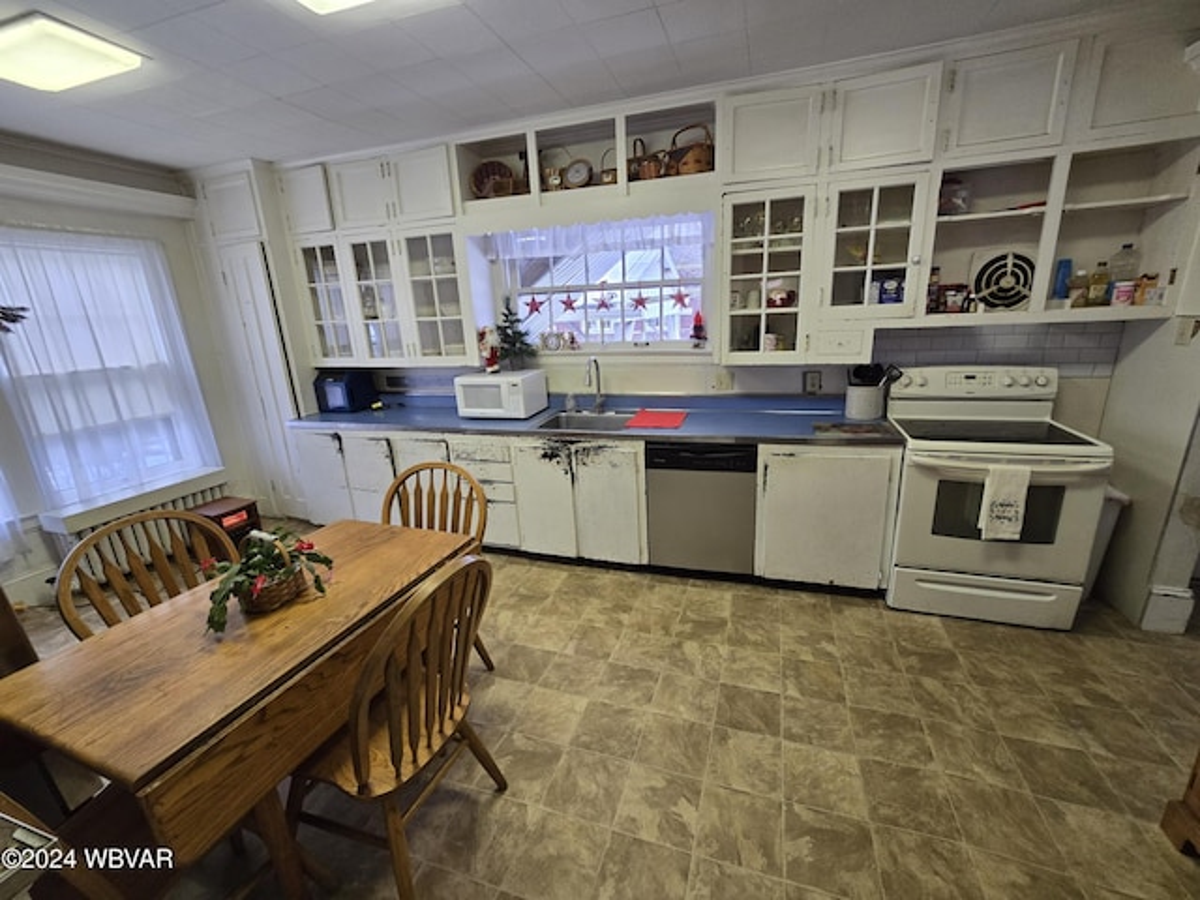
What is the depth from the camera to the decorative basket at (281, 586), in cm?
140.4
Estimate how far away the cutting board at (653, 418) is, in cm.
302.0
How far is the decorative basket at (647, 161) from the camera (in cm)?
278.8
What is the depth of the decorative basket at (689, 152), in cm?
268.6
